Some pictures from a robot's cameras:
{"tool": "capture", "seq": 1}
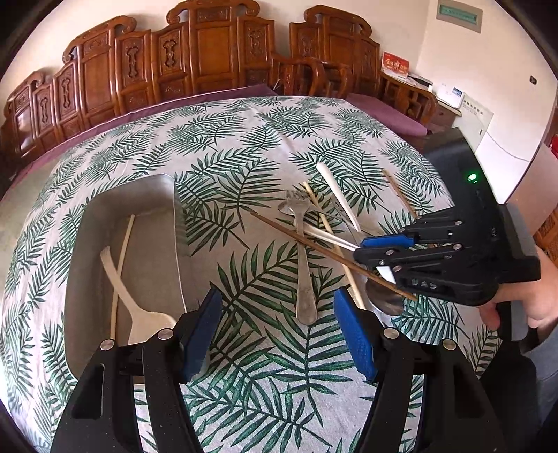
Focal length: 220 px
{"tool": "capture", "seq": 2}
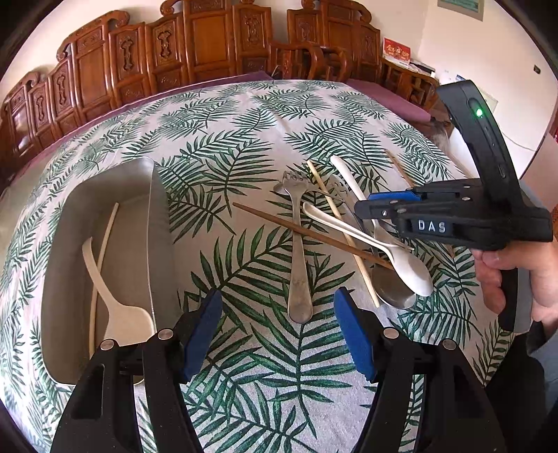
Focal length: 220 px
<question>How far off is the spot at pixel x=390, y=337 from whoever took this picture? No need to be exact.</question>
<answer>That's 7 cm.</answer>
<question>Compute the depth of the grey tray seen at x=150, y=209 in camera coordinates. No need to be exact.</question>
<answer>Estimated at 14 cm.</answer>
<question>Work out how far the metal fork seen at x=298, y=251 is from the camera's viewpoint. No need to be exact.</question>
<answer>The depth is 19 cm.</answer>
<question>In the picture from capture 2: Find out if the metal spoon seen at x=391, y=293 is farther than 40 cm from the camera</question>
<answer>No</answer>
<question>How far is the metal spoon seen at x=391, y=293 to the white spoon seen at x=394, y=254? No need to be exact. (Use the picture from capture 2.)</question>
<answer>Roughly 4 cm.</answer>
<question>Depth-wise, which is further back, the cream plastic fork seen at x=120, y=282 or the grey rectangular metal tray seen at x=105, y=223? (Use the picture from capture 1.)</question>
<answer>It's the grey rectangular metal tray.</answer>
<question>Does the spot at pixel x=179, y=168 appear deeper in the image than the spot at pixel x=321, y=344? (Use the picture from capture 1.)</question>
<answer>Yes</answer>
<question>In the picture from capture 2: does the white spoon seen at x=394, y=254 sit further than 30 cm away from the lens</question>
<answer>No</answer>
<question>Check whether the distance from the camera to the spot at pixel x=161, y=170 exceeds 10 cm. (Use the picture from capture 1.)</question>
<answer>Yes</answer>
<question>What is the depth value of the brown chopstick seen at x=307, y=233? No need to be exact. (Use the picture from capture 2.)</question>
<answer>Around 20 cm.</answer>
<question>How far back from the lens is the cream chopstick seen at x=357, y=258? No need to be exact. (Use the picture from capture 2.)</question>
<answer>Maybe 19 cm.</answer>
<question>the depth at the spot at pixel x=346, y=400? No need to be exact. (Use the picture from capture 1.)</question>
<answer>13 cm, roughly.</answer>
